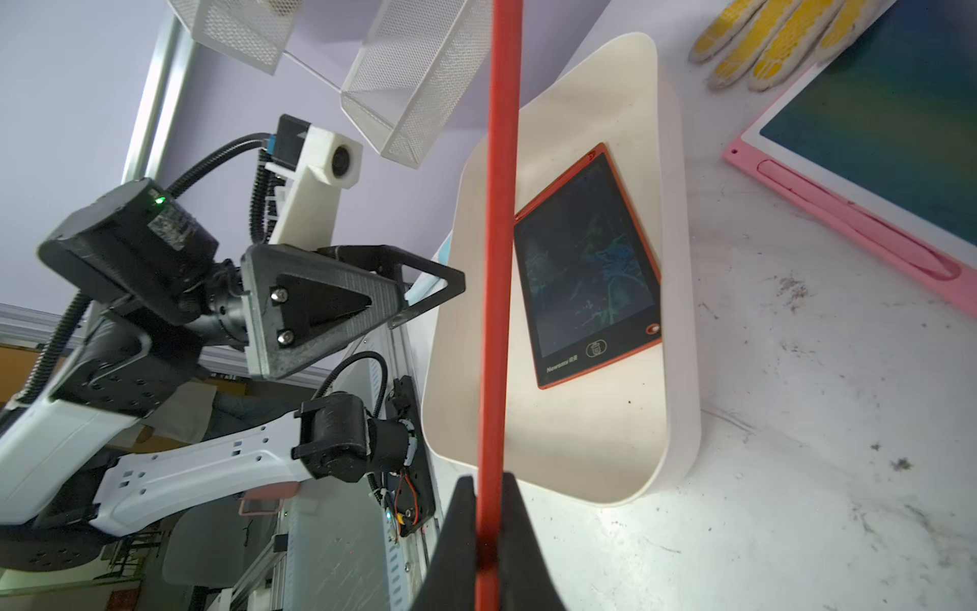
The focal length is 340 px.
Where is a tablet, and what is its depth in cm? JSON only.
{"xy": [585, 259], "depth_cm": 35.6}
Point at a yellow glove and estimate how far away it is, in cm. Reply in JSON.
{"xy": [785, 24], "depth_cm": 27.5}
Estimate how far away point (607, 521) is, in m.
0.272
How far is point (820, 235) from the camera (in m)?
0.226
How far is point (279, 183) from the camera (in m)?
0.232
